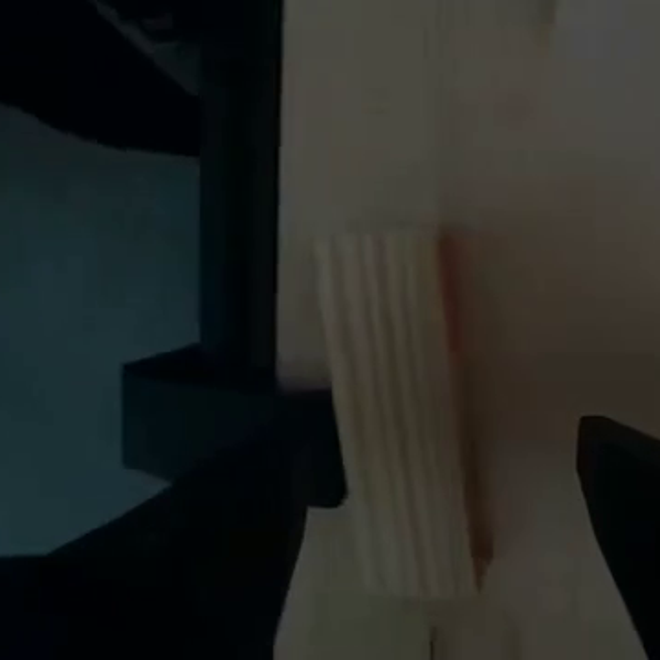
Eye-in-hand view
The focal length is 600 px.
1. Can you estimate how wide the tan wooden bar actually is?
1.1 inches
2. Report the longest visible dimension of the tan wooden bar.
3.2 inches
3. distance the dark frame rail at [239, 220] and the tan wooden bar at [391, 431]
2.4 inches
